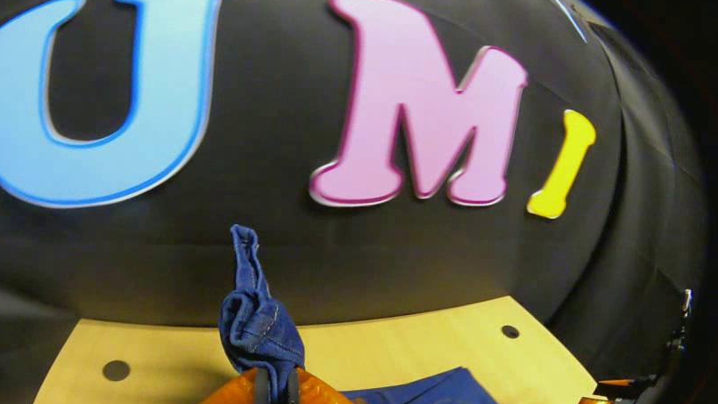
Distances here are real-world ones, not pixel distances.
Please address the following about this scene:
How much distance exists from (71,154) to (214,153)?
151mm

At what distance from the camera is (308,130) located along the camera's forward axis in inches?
10.40

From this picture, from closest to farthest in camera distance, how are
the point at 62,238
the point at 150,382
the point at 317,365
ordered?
the point at 62,238 < the point at 150,382 < the point at 317,365

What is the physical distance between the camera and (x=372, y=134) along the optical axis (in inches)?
11.54

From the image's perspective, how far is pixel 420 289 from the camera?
1.615 ft

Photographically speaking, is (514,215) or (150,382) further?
(514,215)

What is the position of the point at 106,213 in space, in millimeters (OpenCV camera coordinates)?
(-262, 3, 213)

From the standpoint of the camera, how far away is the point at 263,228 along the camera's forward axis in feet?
0.993

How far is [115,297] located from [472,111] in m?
0.585

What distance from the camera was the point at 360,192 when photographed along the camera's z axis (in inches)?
12.68

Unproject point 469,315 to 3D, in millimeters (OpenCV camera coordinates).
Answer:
(277, 280, 589)

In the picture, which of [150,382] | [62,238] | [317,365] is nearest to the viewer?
[62,238]

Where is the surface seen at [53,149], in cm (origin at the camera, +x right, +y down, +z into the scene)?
(-28.0, -7.9, 15.0)

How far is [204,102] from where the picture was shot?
208 millimetres

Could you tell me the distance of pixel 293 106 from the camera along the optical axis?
0.816 feet

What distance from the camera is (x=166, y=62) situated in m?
0.178

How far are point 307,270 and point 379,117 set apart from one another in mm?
239

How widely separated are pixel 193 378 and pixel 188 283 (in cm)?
19.8

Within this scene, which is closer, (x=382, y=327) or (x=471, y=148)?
(x=471, y=148)

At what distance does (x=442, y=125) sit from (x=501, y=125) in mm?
113

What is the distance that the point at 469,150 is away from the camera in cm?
35.5

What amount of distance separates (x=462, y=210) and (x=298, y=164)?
0.839 ft
